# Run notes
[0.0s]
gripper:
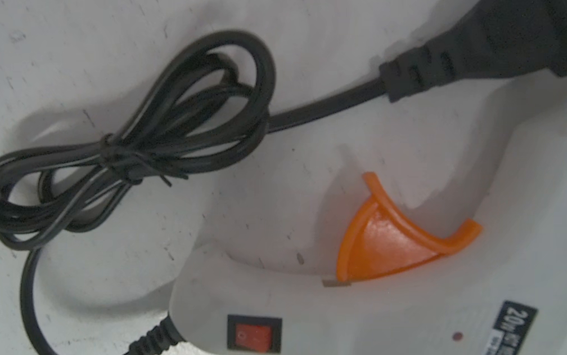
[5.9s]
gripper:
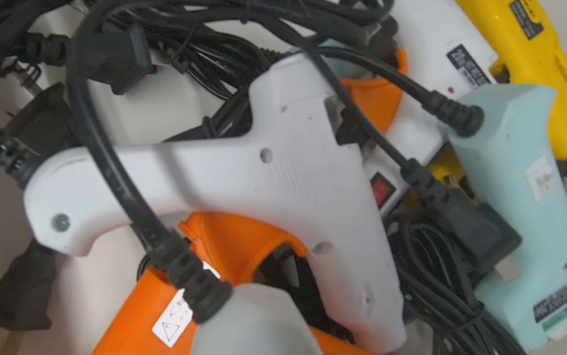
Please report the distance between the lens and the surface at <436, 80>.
6.8 in
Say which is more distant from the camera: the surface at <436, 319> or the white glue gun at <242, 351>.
the surface at <436, 319>
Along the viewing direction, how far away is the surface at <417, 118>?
6.4 in
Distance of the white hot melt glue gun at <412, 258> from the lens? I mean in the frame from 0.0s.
5.0 in
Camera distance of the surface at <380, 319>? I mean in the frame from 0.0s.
4.6 in
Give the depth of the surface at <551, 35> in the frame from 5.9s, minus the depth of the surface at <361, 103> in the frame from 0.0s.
3.6 in
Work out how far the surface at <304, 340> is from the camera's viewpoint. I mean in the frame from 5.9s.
3.4 in
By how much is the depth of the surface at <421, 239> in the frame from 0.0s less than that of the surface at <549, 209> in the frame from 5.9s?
1.9 in
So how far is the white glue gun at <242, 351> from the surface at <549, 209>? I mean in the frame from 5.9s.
5.7 in
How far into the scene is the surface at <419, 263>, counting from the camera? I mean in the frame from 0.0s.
5.0 in
